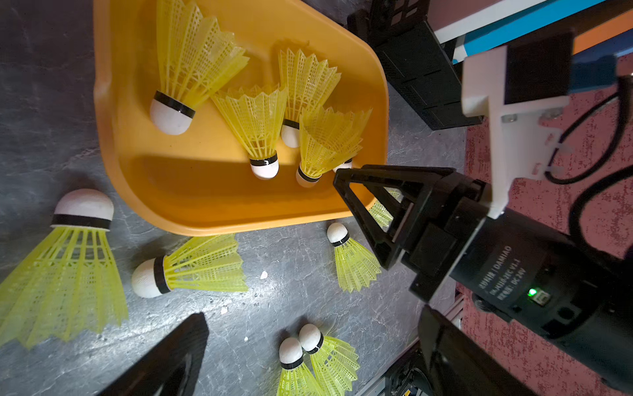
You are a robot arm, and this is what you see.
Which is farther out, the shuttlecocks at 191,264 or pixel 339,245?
pixel 339,245
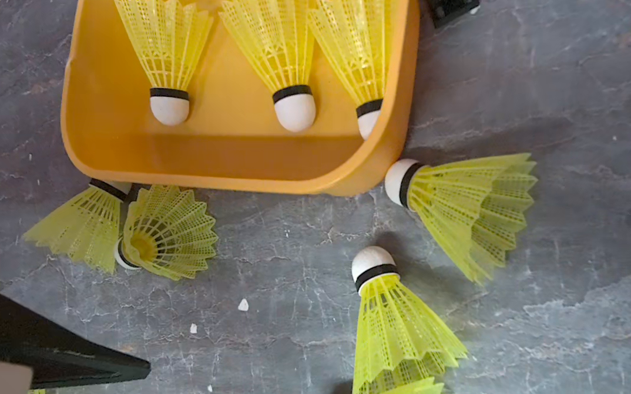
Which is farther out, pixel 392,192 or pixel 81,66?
pixel 81,66
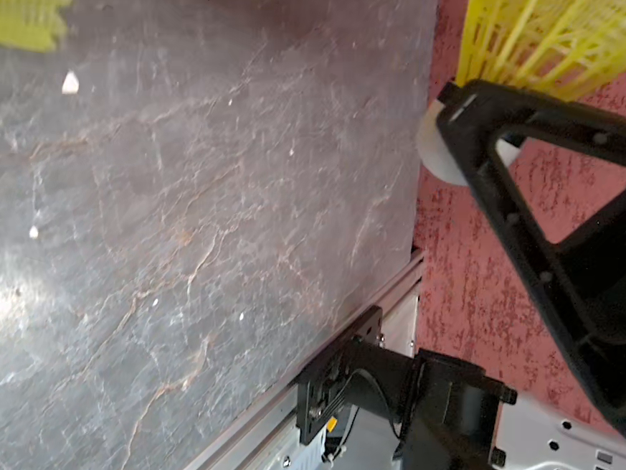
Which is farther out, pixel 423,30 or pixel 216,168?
pixel 423,30
